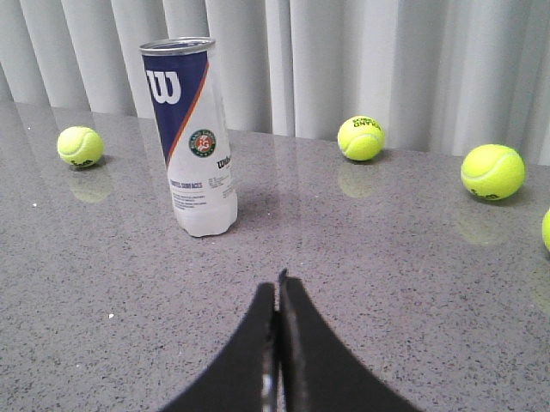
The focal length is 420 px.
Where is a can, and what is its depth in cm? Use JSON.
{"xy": [180, 64], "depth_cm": 37.7}
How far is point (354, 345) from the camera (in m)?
0.334
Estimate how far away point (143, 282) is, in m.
0.419
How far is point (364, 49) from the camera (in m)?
0.654
